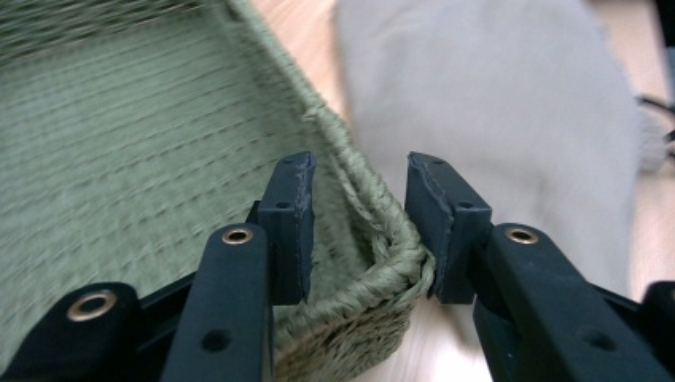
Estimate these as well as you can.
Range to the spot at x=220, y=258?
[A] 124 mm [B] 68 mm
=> [B]
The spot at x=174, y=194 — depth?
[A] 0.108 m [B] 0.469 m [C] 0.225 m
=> [C]
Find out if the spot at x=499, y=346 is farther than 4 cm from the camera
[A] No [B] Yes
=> [B]
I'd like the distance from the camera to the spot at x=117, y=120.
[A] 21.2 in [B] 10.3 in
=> [B]
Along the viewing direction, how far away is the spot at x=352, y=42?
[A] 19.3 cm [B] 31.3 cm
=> [B]
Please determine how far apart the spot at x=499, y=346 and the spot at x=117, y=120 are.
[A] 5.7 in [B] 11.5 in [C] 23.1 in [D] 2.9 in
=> [B]
